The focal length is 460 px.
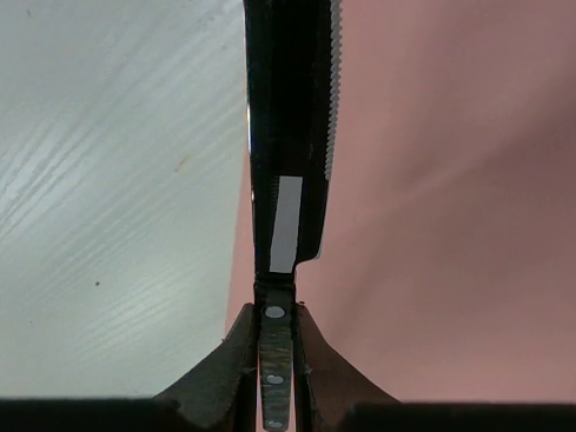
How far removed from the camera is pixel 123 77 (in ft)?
0.62

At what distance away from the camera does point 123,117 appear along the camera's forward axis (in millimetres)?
199

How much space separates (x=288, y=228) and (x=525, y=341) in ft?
0.50

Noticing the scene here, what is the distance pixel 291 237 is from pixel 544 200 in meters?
0.11

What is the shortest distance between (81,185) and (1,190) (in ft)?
0.17

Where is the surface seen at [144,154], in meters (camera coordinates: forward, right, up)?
(0.206, -0.064, 0.027)

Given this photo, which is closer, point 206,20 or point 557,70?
point 557,70

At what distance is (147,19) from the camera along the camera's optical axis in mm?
175

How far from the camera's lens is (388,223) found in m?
0.19

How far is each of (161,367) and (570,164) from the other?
24.0 centimetres

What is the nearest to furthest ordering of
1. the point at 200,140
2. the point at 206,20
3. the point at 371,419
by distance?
the point at 371,419, the point at 206,20, the point at 200,140

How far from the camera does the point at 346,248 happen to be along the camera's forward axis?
20.4 cm

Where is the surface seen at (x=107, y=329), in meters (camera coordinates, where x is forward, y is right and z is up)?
(0.274, -0.109, -0.069)

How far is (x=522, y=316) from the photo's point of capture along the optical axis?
0.653ft

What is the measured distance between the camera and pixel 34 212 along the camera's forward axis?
0.791ft

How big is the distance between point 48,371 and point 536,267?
1.016 ft

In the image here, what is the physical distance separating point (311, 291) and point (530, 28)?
0.450ft

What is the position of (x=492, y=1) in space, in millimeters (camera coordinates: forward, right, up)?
(146, 64, 67)

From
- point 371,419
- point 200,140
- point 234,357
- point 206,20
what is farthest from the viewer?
point 200,140

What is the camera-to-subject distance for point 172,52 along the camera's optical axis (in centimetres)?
18.0

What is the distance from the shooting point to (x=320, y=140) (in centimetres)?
9.1

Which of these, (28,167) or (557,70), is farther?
(28,167)

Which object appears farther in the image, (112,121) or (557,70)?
(112,121)
